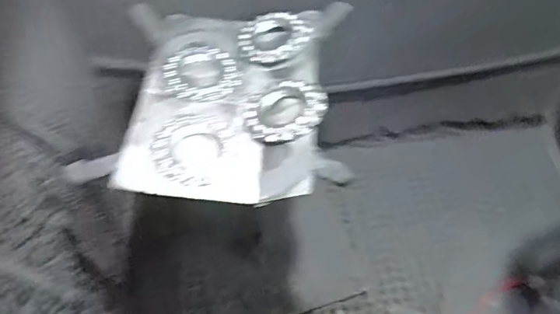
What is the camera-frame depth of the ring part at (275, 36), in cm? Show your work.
Edge pixels: (237, 38), (311, 38)
Real size parallel to the image plane ≈ 17.3 cm
Size in the image = 311 − 237 = 74 px
Focal length ≈ 460 px
Depth = focal length × real size / size in the image = 460 × 17.3 / 74 = 107.5 cm
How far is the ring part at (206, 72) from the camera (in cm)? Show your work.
Edge pixels: (161, 72), (240, 72)
Real size parallel to the image plane ≈ 17.4 cm
Size in the image = 240 − 161 = 79 px
Depth = focal length × real size / size in the image = 460 × 17.4 / 79 = 101.3 cm
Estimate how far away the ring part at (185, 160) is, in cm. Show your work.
Edge pixels: (153, 136), (233, 136)
Real size parallel to the image plane ≈ 15.6 cm
Size in the image = 233 − 153 = 80 px
Depth = focal length × real size / size in the image = 460 × 15.6 / 80 = 89.7 cm
